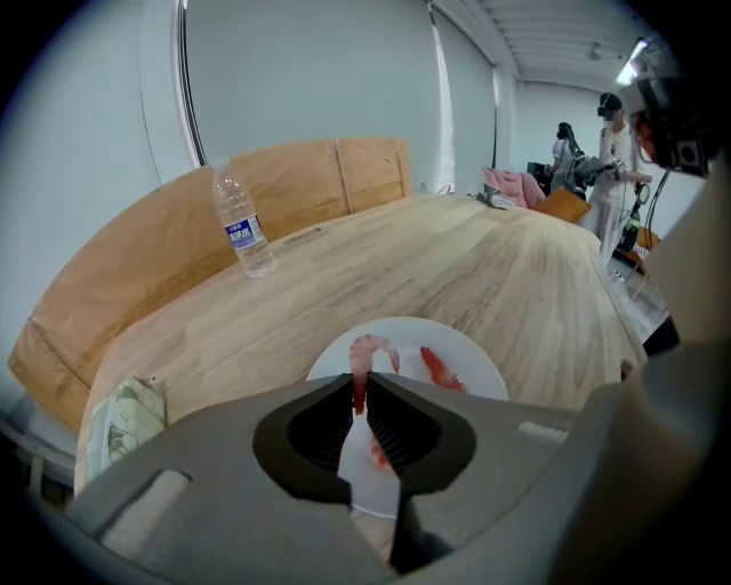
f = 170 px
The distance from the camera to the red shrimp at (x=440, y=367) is 12.7 cm.
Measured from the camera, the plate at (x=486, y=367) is 11.4 cm away.
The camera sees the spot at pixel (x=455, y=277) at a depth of 22.8 cm.
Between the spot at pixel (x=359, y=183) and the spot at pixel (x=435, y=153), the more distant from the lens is the spot at pixel (x=435, y=153).
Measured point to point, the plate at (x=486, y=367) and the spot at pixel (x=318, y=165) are 65.3 cm apart.
